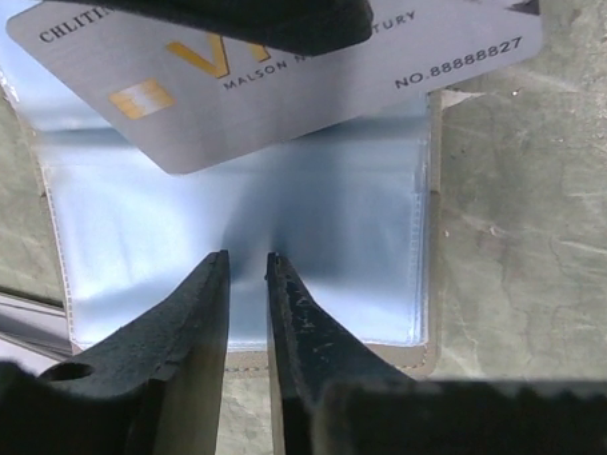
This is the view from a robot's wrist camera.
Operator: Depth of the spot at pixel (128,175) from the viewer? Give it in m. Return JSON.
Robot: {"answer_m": 0.14}
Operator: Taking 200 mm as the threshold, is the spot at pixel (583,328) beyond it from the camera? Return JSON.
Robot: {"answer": false}
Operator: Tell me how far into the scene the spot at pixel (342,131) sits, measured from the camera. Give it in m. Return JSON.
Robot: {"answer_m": 0.13}
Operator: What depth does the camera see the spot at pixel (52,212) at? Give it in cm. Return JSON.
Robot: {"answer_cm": 16}
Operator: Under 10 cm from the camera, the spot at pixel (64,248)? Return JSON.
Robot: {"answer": false}
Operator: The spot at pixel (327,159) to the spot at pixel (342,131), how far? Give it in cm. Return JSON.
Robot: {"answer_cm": 1}
